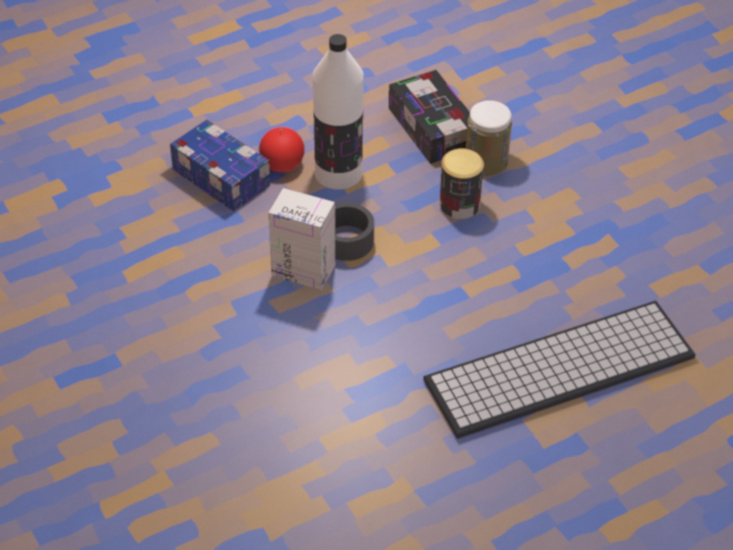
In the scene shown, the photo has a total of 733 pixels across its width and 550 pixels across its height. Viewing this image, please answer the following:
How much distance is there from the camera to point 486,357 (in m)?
2.57

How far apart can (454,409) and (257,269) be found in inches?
17.94

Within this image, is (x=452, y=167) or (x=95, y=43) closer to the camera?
(x=452, y=167)

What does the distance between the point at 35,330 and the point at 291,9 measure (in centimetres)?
96.0

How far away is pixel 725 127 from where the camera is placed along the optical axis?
2.98 meters

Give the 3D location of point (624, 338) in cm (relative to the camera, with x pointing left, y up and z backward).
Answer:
(-42.8, -10.6, -259.7)

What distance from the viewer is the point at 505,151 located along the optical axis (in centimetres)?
285.2

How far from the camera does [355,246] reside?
2.71 meters

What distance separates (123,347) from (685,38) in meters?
1.33

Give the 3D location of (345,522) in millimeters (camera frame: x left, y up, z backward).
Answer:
(31, -373, -2367)

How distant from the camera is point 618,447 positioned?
246.6 cm

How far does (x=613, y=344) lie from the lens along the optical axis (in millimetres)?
2589

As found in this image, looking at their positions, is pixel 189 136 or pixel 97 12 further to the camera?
pixel 97 12

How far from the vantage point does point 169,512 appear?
2375 millimetres

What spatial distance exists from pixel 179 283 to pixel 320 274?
0.25 meters

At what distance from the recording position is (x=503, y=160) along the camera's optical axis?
286.6cm

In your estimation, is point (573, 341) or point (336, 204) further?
point (336, 204)
